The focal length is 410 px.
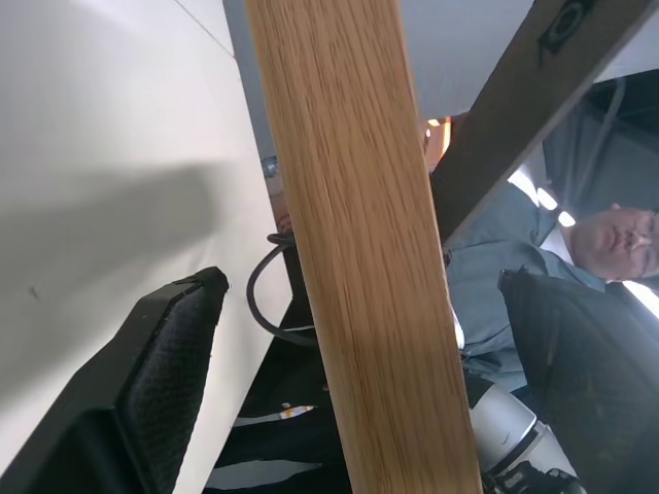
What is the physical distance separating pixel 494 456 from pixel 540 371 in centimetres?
22.2

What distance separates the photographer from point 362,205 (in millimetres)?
75

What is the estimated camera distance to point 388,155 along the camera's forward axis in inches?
2.90

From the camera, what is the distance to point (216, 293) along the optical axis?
10.0 centimetres

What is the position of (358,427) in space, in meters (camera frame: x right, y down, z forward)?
(0.006, 0.035, 0.079)

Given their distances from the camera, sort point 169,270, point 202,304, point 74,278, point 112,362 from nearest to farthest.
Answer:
point 112,362
point 202,304
point 74,278
point 169,270

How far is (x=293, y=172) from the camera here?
78 mm

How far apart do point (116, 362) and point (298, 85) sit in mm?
56

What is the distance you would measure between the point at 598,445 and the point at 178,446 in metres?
0.07

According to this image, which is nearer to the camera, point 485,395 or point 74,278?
point 74,278

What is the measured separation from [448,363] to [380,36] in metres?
0.06

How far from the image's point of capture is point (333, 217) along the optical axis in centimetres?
7.6

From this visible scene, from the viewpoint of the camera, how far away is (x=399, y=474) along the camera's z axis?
0.265ft

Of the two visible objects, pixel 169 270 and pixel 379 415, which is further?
pixel 169 270

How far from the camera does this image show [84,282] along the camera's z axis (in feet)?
0.60

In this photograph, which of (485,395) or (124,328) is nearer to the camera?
(124,328)

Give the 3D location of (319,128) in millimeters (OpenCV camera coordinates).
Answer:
(-2, -22, 75)

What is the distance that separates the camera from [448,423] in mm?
78

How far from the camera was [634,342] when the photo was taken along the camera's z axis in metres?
0.06

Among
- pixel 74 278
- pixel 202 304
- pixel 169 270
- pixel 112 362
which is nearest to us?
pixel 112 362

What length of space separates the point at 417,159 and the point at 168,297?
0.05 metres

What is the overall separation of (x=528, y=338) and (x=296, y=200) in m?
0.06

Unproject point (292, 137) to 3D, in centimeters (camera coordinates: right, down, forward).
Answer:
(-0.7, -2.1, 7.7)
